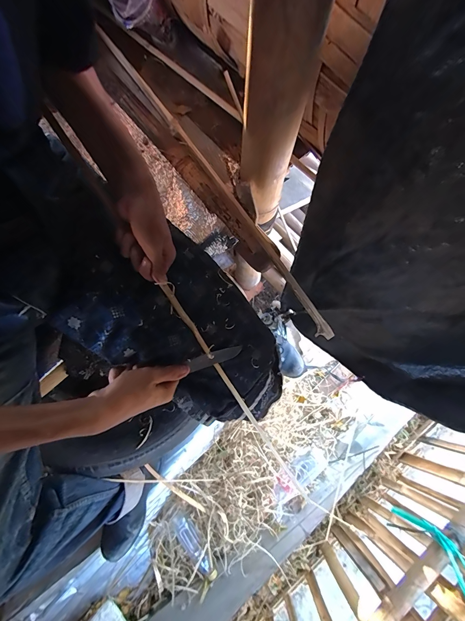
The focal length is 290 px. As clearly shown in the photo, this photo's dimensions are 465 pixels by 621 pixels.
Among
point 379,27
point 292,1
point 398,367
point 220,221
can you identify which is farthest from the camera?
point 398,367

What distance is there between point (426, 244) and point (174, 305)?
351 millimetres

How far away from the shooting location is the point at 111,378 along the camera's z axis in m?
0.385

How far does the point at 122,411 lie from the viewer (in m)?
0.338

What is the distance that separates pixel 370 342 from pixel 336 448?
532mm

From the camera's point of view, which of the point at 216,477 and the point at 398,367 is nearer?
the point at 398,367

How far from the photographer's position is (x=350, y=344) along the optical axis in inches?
25.78

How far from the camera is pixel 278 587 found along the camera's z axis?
91.5cm

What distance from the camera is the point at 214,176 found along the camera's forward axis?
535 millimetres

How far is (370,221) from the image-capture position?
1.363 feet

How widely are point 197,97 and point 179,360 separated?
56.8cm

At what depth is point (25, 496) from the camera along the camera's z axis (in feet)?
1.438

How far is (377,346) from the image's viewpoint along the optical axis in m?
0.602

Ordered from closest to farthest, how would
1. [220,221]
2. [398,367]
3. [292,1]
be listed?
[292,1], [220,221], [398,367]

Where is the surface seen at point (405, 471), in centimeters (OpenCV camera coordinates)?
(59.4, 55.2, 99.9)

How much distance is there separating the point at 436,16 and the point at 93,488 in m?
0.856

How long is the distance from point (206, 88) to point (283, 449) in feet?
3.182

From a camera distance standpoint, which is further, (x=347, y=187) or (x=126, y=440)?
(x=126, y=440)

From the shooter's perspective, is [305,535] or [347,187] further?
[305,535]

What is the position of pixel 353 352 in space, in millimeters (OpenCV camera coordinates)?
(273, 95, 658)

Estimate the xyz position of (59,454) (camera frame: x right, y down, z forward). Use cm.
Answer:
(-35.5, 29.6, 60.0)

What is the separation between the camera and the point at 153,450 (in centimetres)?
62.5

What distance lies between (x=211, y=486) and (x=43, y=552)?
0.514 m
